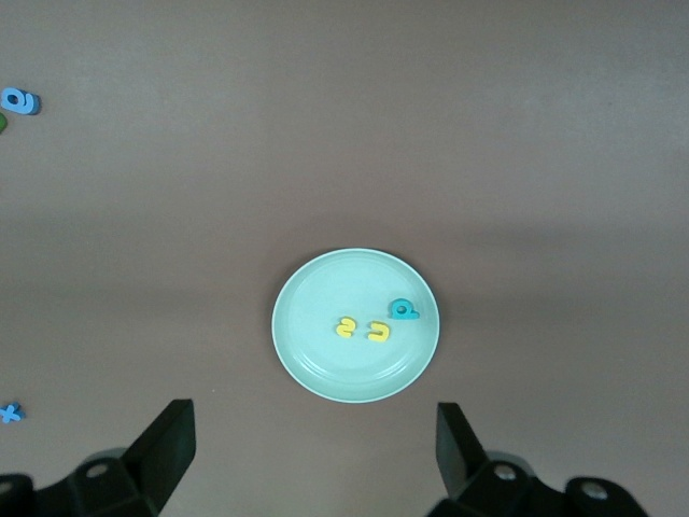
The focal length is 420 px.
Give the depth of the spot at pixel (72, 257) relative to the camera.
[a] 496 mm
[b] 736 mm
a

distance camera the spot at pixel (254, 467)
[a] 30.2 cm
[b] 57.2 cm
b

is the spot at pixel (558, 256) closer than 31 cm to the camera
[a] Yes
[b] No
b

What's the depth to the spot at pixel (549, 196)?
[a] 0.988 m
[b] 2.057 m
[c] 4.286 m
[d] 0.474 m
d

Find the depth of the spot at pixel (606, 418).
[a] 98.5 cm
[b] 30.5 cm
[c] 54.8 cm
c

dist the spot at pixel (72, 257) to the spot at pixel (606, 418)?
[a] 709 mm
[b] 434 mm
a

